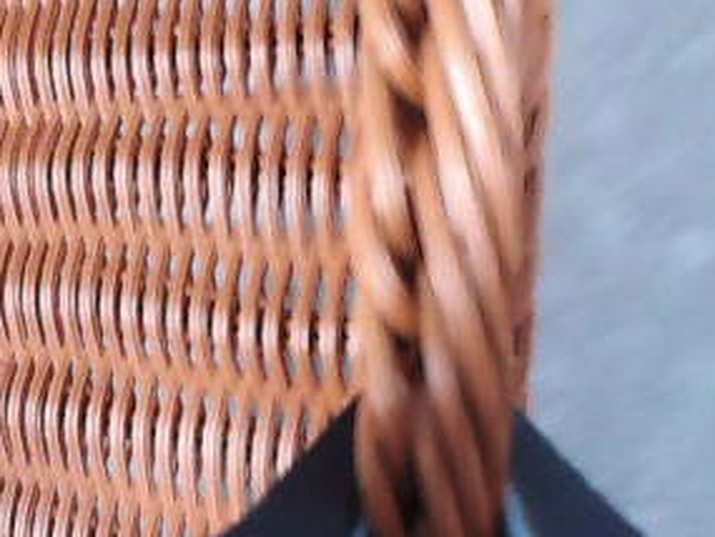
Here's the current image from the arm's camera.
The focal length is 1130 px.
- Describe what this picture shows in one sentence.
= A close-up of brown wicker weaving with a thick braided edge, against a grey-blue background, with dark gripper tips at the bottom.
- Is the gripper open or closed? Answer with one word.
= Open
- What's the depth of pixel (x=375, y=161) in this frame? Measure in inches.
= 3.5
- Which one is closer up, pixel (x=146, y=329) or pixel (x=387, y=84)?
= pixel (x=387, y=84)
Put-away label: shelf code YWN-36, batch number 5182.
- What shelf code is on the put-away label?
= The shelf code is YWN-36.
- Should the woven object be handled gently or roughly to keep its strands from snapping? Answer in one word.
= Gently
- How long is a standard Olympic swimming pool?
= 50 metres
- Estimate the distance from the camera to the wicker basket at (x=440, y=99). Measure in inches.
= 3.5
